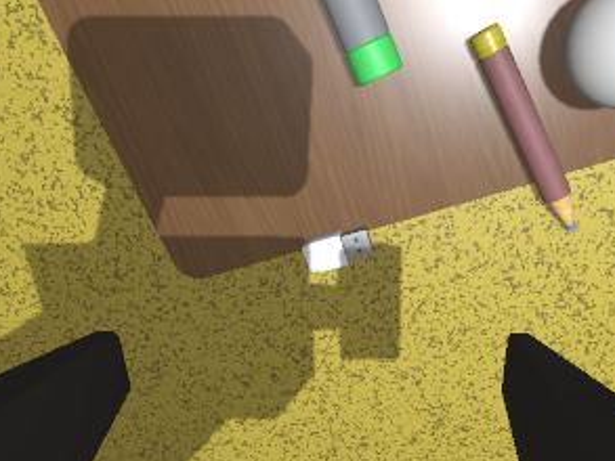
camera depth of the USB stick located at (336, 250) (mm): 226
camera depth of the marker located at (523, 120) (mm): 192
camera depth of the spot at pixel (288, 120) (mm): 220
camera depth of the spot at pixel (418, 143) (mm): 214
